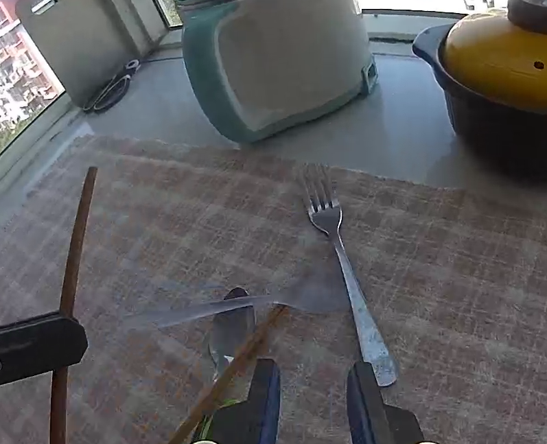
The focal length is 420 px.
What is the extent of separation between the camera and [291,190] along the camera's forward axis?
341 millimetres

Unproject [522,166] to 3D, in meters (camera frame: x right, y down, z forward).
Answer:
(0.174, -0.043, 0.260)

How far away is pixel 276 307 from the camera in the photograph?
0.896 ft

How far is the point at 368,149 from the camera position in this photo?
34.9 cm

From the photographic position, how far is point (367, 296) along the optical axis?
255 millimetres

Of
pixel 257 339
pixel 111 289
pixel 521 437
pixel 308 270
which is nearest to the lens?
pixel 521 437

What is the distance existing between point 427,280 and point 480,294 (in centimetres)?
3.5

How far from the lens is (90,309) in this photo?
13.13 inches

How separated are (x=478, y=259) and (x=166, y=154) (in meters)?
0.333

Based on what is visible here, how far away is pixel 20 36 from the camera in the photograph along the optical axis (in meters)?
0.581

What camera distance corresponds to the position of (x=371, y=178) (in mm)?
322

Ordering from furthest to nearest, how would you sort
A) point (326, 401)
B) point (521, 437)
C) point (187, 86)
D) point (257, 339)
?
1. point (187, 86)
2. point (257, 339)
3. point (326, 401)
4. point (521, 437)

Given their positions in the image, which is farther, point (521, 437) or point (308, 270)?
point (308, 270)

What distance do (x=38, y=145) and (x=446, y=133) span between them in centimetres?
62.2

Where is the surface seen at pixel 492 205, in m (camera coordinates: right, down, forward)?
(0.152, -0.014, 0.267)

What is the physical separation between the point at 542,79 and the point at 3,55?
742mm

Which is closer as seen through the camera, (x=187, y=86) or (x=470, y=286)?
(x=470, y=286)

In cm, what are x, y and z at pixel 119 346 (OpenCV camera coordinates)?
(-11.9, 9.2, 29.7)

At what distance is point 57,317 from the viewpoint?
14.8cm

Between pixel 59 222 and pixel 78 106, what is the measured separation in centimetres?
30.9

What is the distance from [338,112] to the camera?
39.9 centimetres

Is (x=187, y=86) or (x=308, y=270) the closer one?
(x=308, y=270)

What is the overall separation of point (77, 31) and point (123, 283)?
511 mm
